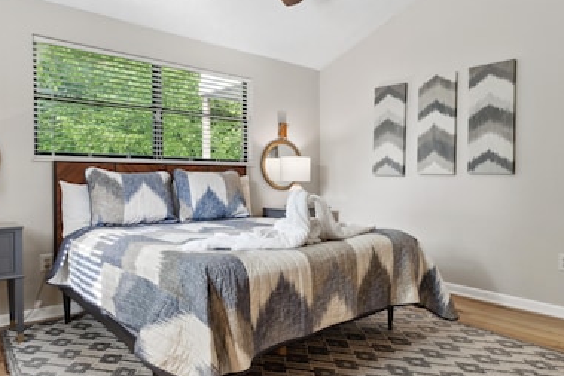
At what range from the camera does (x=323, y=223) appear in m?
2.27

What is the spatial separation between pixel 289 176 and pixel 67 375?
8.25 feet

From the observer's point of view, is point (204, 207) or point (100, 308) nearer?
point (100, 308)

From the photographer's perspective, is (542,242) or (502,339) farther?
(542,242)

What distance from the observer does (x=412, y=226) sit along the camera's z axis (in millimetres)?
3867

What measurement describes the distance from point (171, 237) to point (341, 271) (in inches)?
41.0

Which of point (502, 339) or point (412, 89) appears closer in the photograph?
point (502, 339)

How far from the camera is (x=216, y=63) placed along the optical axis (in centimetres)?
422

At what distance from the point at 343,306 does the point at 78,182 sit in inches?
92.6

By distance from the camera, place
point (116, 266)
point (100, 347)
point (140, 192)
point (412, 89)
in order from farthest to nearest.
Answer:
point (412, 89) > point (140, 192) > point (100, 347) > point (116, 266)

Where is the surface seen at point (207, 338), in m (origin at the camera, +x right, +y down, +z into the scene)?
(-0.27, 0.56, 1.63)

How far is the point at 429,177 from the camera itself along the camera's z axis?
12.2 ft

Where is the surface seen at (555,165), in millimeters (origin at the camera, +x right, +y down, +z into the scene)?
(2027, -165, 2821)

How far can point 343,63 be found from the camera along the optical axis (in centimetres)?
463

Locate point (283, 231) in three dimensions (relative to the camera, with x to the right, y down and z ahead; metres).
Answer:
(0.02, 0.23, 2.22)

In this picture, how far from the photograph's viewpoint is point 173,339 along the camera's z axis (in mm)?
1729

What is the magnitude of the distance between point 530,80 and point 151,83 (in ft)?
10.4

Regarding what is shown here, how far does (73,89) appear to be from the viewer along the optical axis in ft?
11.6

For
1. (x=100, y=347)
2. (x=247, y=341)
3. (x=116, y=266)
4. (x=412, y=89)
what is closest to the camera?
(x=247, y=341)

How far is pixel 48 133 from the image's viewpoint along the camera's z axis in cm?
343

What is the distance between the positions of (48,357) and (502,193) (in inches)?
129

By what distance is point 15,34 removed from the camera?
10.8 feet

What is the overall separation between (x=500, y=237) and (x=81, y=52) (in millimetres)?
3653
